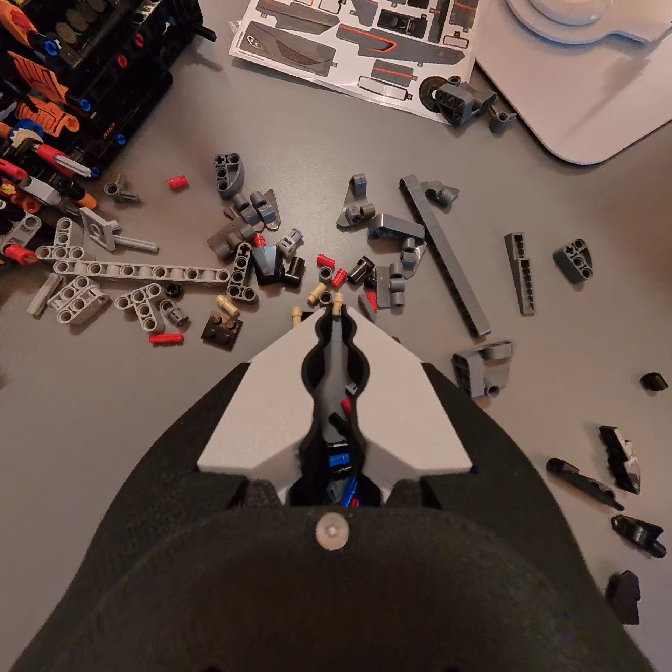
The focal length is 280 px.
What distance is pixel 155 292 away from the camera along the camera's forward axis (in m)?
0.15

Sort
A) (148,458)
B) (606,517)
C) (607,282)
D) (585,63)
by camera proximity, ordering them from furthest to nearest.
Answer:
(585,63) → (607,282) → (606,517) → (148,458)

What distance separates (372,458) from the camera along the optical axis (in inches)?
2.76

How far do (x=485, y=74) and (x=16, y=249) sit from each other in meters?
0.29

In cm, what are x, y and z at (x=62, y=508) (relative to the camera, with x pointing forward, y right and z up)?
(13.2, -12.8, -8.1)

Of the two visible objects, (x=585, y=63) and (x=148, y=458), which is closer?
(x=148, y=458)

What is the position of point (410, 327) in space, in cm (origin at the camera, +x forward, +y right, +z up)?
(15.7, 4.1, 0.5)

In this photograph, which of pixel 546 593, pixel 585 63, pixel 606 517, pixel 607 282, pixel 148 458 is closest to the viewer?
pixel 546 593

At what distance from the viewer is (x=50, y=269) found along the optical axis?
0.493 ft

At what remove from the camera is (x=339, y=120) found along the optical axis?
6.96 inches

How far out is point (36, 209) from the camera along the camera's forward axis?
0.15 meters

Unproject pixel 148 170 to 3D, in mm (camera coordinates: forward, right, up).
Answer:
(163, -109, 96)

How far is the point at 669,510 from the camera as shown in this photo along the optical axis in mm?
148

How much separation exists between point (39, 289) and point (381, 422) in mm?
189

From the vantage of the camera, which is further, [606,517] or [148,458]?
[606,517]

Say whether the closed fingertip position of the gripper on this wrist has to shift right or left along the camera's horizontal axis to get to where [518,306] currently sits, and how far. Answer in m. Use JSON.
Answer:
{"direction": "right", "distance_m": 0.105}

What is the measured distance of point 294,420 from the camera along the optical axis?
0.07m

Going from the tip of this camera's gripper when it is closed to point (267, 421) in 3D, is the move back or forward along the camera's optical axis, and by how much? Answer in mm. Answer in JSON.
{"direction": "back", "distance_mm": 79}

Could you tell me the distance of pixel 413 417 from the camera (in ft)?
0.25

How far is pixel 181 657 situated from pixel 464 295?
16.2 cm

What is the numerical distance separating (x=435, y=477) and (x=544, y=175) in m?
0.21

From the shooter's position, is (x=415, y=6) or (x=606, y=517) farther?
(x=415, y=6)

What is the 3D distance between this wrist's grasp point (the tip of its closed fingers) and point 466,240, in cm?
8.9

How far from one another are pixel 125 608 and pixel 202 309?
0.13 meters

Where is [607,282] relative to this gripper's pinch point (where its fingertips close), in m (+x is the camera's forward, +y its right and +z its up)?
(0.016, 0.162, 0.017)

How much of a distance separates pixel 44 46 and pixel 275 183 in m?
0.11

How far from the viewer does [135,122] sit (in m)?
0.16
